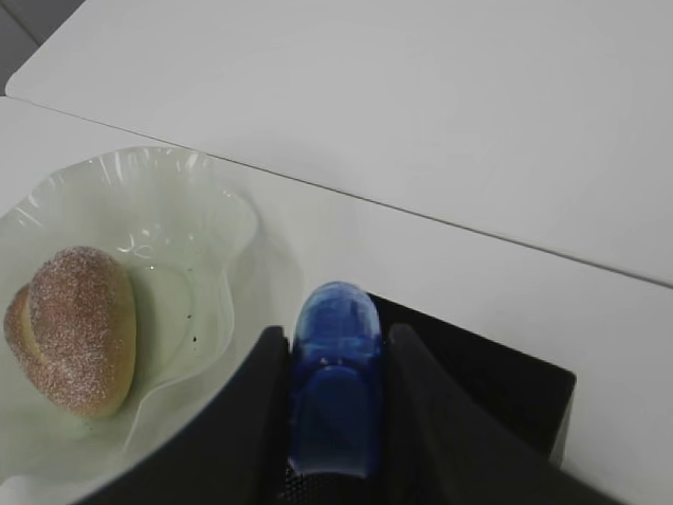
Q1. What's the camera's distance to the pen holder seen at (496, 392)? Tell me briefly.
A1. Estimated at 15.4 centimetres.

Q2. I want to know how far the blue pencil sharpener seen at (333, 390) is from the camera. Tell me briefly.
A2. The camera is 10.1 centimetres from the blue pencil sharpener seen at (333, 390).

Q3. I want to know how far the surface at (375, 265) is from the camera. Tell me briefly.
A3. I'd say 32.3 centimetres.

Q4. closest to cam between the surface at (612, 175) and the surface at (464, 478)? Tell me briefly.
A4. The closer one is the surface at (464, 478).

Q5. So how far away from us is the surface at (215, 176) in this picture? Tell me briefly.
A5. It's about 34.8 centimetres away.

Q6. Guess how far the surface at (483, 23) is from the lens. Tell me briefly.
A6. Roughly 40.3 centimetres.

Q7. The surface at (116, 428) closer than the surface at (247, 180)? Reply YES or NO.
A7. YES.

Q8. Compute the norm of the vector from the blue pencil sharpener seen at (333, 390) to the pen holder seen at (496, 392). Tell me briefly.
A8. Somewhere around 7.2 centimetres.

